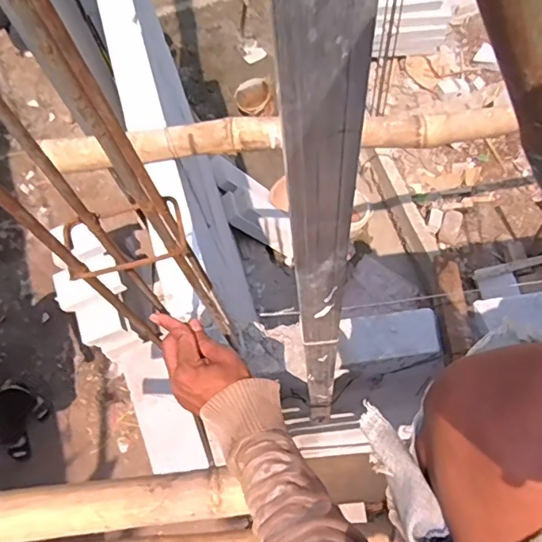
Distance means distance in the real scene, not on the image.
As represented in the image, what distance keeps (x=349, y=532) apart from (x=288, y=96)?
0.380m

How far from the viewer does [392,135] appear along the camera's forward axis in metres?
0.910

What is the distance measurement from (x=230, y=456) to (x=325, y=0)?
447mm

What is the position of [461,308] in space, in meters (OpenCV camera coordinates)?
(0.303, 0.060, 0.777)

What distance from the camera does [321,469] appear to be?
0.638 meters

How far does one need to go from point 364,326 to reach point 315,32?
2.093ft

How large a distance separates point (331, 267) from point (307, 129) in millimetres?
148

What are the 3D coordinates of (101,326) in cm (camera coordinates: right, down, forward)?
(-80.0, 27.3, 254.3)

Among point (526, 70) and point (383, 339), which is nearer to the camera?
point (526, 70)

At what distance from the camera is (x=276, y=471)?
47.8 cm

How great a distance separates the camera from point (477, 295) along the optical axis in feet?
8.220

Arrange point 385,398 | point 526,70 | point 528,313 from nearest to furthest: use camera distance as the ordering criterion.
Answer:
point 526,70 < point 528,313 < point 385,398

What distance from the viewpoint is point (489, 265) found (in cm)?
267.0

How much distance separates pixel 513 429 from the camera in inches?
10.42

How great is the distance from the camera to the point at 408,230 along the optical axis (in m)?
2.771

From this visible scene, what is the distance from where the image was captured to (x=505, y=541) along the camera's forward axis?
0.877 ft

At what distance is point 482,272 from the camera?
102.73 inches

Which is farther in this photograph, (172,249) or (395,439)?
(172,249)

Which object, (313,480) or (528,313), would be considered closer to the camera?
(313,480)

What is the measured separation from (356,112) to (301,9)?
0.059m

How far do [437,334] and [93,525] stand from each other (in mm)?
534

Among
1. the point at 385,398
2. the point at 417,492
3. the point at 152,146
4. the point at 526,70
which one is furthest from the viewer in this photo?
the point at 385,398

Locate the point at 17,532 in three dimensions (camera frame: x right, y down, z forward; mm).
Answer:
(-293, 308, 622)
